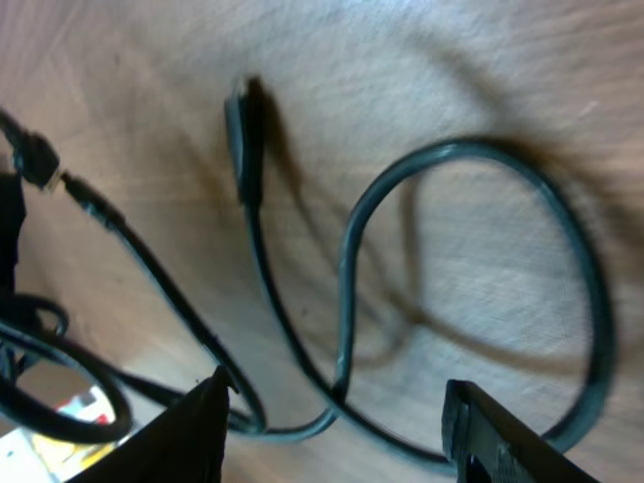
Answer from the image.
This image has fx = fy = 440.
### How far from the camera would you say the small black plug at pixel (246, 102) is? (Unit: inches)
Approximately 6.1 inches.

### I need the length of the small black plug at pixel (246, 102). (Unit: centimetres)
Approximately 4.5 centimetres.

